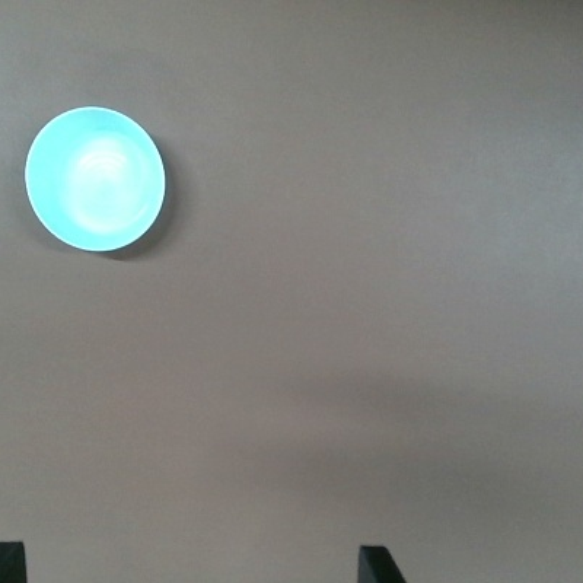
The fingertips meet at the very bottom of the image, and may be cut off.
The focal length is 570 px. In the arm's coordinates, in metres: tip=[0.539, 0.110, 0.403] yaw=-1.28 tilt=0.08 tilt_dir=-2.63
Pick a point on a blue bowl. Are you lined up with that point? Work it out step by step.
Blue bowl: at (94, 168)
Going straight down, the gripper lands at: (213, 334)
Error right in the picture ≈ -0.107 m
Error up in the picture ≈ 0.157 m
Picture right, in the arm's axes = (cos(yaw), sin(yaw)) = (cos(-1.28), sin(-1.28)) = (0.287, -0.958)
Picture up, in the arm's axes = (-sin(yaw), cos(yaw)) = (0.958, 0.287)
Move = error right * picture right + error up * picture up = -0.107 * (0.287, -0.958) + 0.157 * (0.958, 0.287) = (0.120, 0.148) m
New position = tip + move = (0.539, 0.110) + (0.120, 0.148) = (0.659, 0.258) m
Distance to move = sqrt(0.120^2 + 0.148^2) = 0.191 m
Lined up (within 0.02 m)? 0.191 >= 0.02, so no
